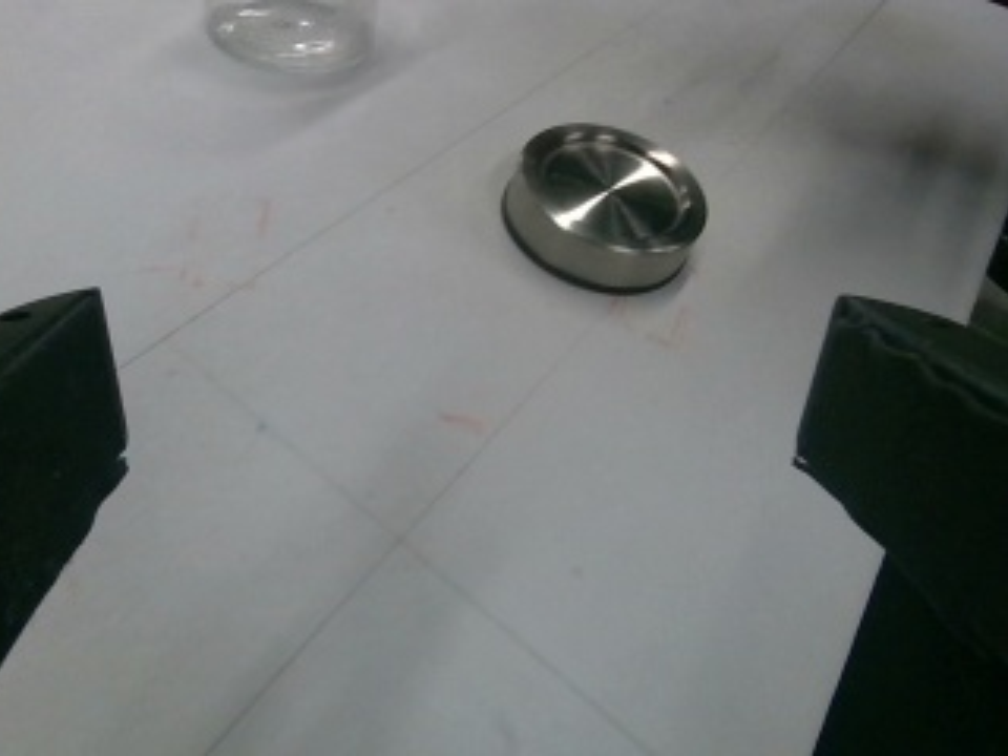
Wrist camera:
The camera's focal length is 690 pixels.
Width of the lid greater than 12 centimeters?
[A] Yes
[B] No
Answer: [B]
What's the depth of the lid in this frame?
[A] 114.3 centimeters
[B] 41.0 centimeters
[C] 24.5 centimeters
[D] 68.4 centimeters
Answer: [C]
